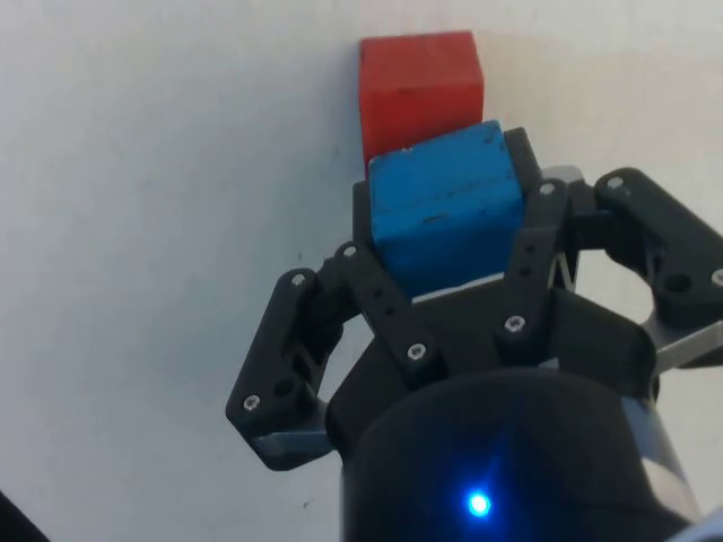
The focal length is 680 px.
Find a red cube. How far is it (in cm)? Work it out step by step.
Pixel: (419, 82)
Opposite edges: (360, 108), (483, 99)
Apparent size = √((483 − 360)² + (108 − 99)²) = 123 px
Real size ≈ 4.8 cm
Distance = focal length × real size / apparent size = 680 × 4.8 / 123 = 26.5 cm
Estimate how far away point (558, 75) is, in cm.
31.2
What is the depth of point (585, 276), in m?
0.39
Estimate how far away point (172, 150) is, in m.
0.34
